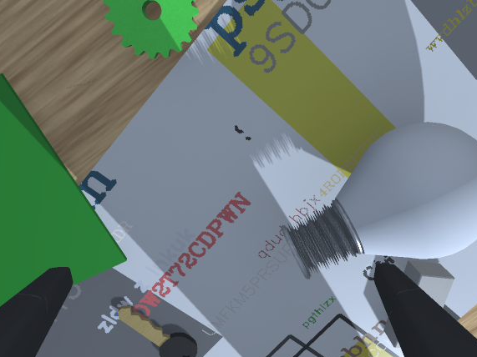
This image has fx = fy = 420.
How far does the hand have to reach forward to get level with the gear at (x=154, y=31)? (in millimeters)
Around 66 mm
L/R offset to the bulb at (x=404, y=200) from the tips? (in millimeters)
63 mm right
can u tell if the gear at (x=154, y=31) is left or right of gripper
Left
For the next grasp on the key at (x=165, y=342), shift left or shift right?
Left
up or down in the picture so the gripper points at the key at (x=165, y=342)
Down
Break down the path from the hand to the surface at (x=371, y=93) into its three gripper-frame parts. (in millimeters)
62 mm right, 36 mm up, 82 mm forward
